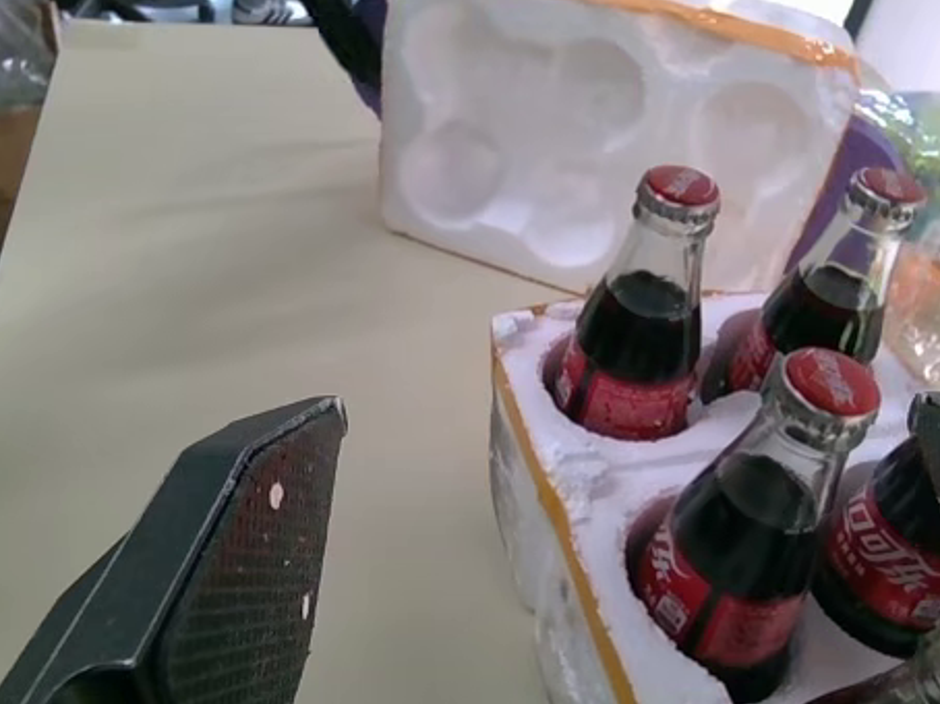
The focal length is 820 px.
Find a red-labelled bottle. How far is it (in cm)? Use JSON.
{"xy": [626, 379], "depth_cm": 29.2}
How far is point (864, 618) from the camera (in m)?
0.272
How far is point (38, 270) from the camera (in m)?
0.493
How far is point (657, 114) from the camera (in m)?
0.429
